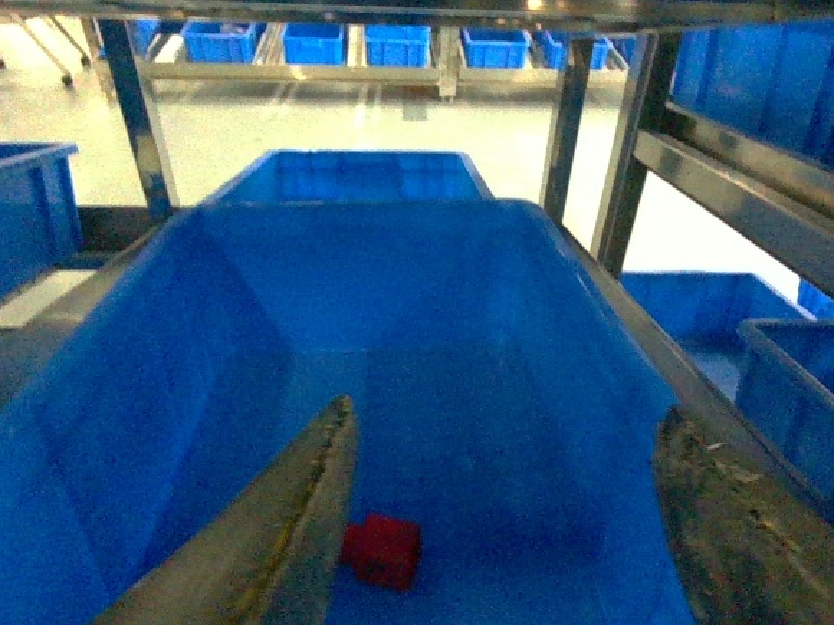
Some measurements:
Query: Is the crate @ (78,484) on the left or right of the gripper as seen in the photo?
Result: left
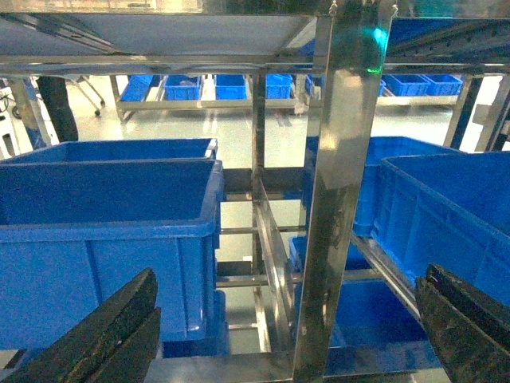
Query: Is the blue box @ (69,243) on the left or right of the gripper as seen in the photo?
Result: left
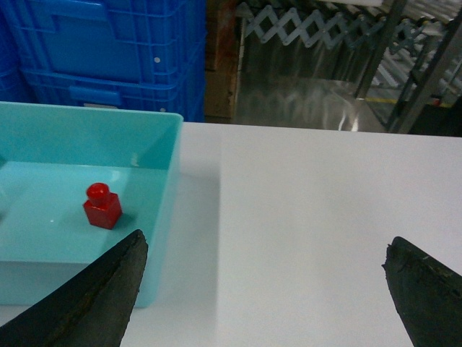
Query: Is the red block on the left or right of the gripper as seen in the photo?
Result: left
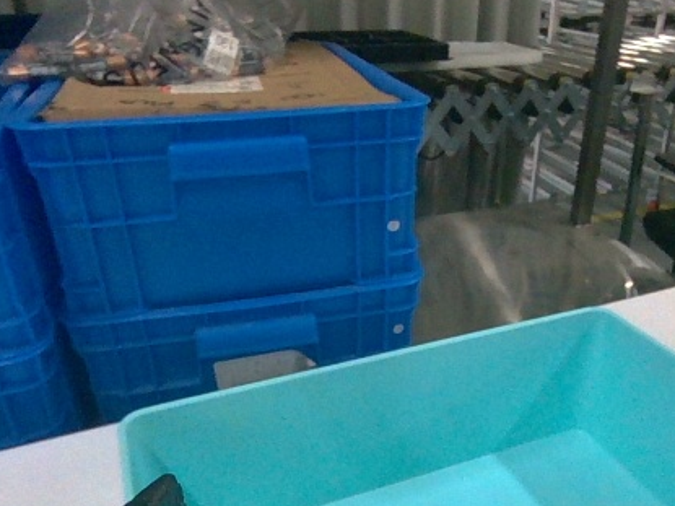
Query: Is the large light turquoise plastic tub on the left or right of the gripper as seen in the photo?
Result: right
